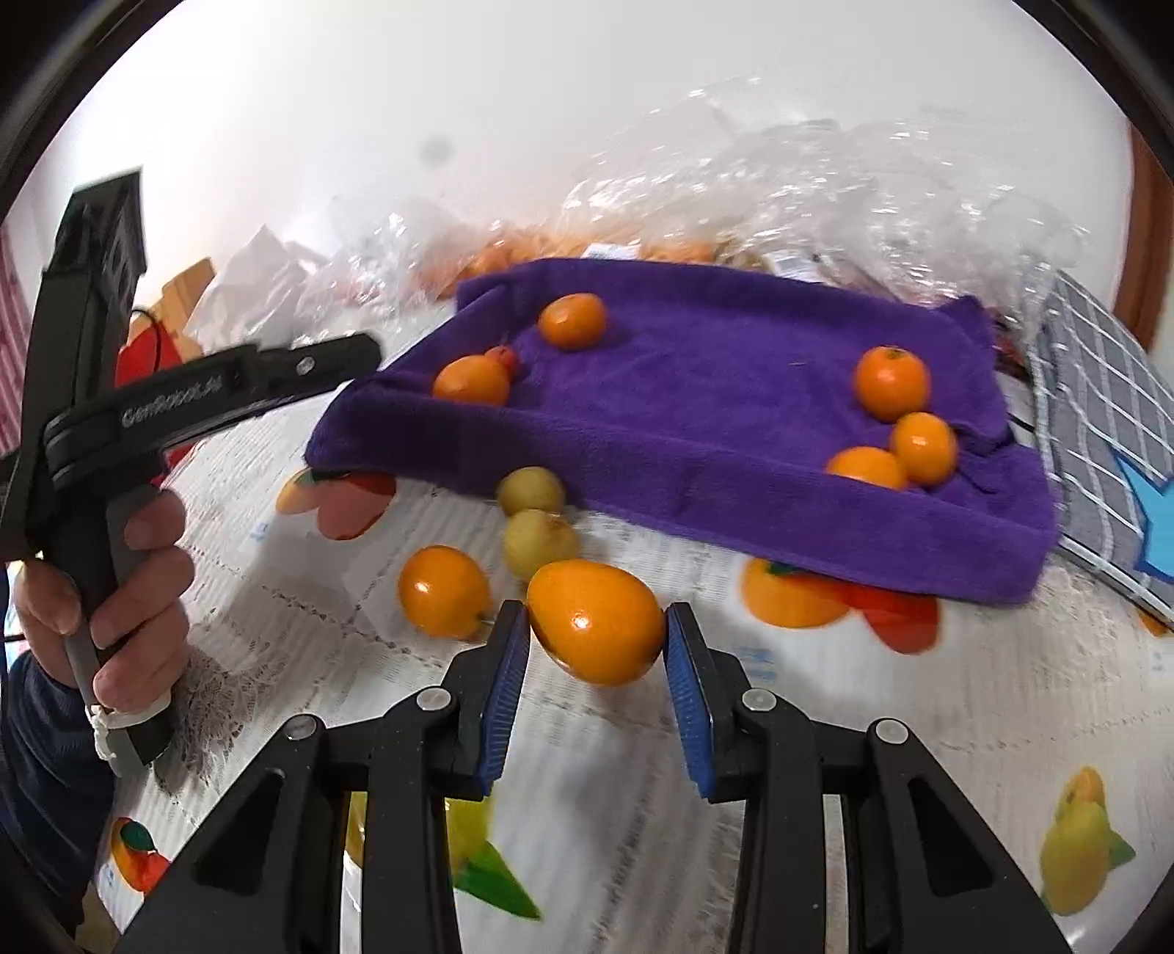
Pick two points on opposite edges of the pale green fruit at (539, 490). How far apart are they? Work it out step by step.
Actual size: about 2.7 cm
Endpoints: (496, 493), (564, 489)
Apparent size = sqrt((564 - 496)^2 + (493 - 489)^2) = 68 px
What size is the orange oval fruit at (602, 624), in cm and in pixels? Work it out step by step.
Actual size: about 4.1 cm
Endpoints: (539, 568), (651, 667)
Apparent size = sqrt((651 - 539)^2 + (667 - 568)^2) = 149 px
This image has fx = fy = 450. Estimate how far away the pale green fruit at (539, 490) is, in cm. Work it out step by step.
Depth = focal length * actual size / apparent size = 450 * 2.7 / 68 = 17.9 cm
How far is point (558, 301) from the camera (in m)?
0.268
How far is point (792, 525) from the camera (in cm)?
14.8
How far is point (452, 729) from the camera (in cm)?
7.3
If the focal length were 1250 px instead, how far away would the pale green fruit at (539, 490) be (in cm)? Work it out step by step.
Depth = focal length * actual size / apparent size = 1250 * 2.7 / 68 = 49.6 cm
